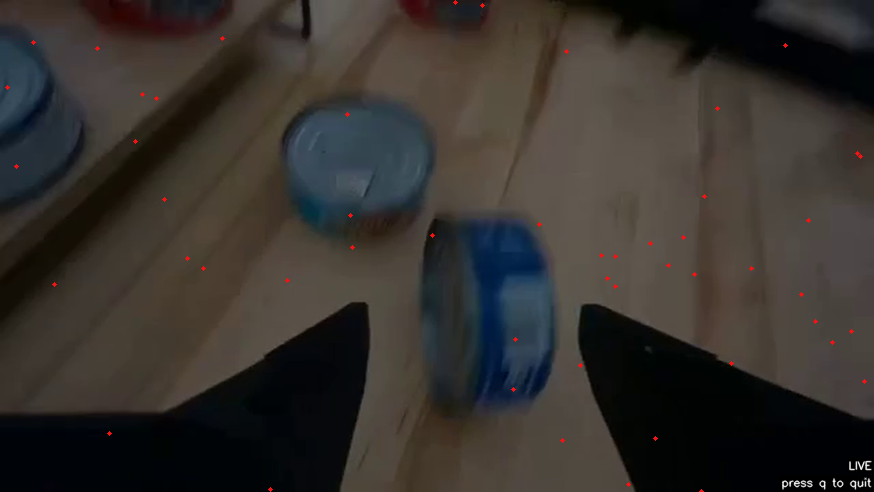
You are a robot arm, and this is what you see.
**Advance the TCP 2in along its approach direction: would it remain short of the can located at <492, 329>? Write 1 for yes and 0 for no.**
0

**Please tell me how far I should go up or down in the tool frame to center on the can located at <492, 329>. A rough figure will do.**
1in down

